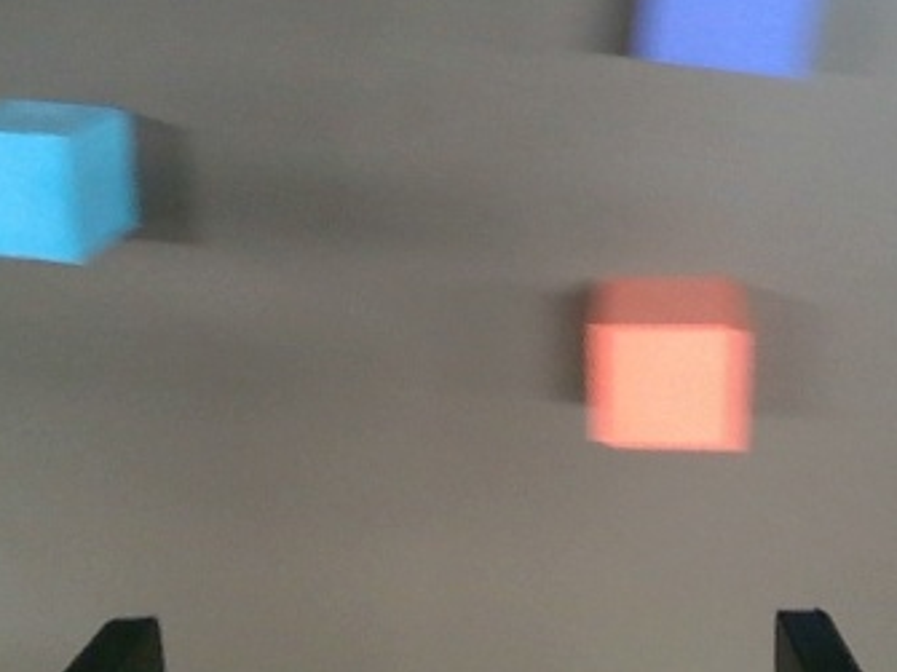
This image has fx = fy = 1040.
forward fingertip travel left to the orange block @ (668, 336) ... 30 cm
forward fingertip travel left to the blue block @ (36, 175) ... 31 cm
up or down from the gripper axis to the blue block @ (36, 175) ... up
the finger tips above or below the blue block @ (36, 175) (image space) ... below
